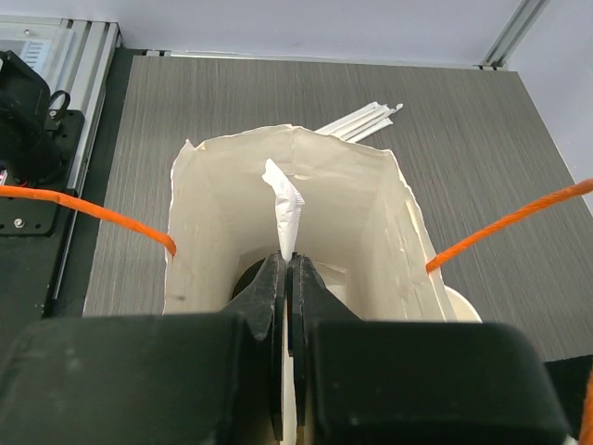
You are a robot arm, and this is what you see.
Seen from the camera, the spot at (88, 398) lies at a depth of 3 centimeters.
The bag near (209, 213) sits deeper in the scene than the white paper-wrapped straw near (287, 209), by 10 centimeters.
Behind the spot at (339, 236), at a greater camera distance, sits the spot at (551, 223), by 23 centimeters.
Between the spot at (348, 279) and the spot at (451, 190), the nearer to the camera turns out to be the spot at (348, 279).
